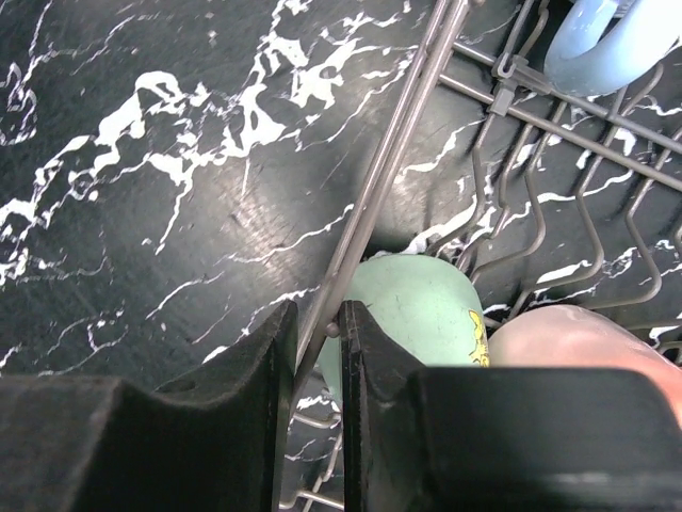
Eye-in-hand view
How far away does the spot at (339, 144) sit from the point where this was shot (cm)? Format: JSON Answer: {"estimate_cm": 21}
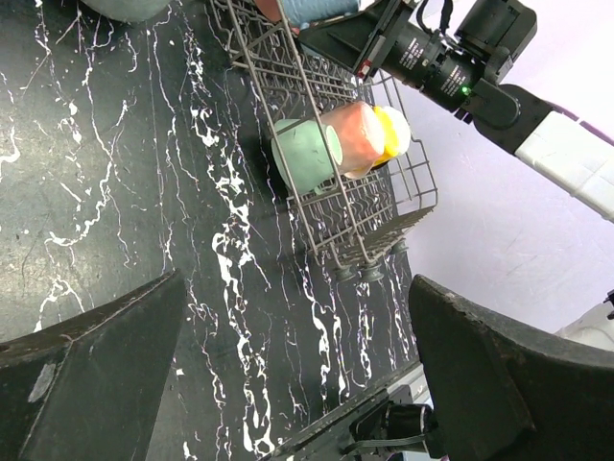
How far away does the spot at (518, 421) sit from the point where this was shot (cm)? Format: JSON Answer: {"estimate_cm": 7}
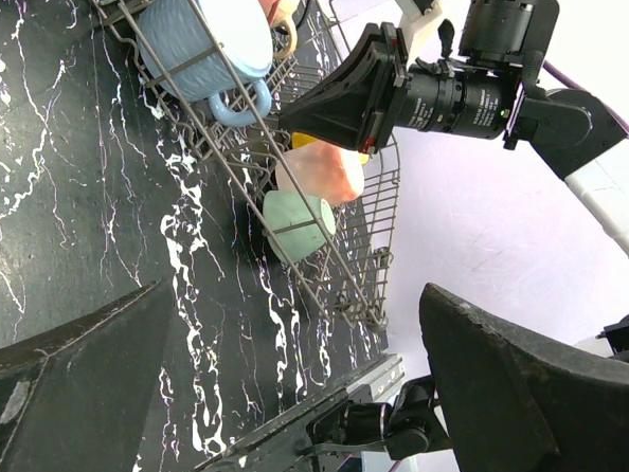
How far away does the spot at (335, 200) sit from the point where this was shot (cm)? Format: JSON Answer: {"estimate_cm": 52}
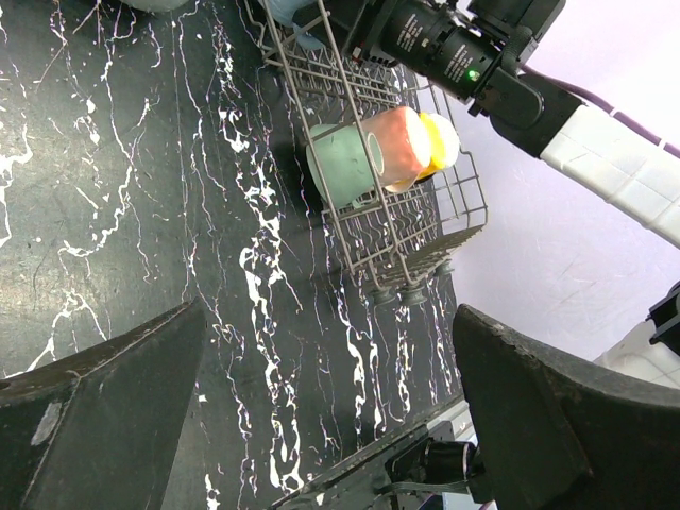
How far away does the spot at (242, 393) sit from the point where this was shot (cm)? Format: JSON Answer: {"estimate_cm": 33}
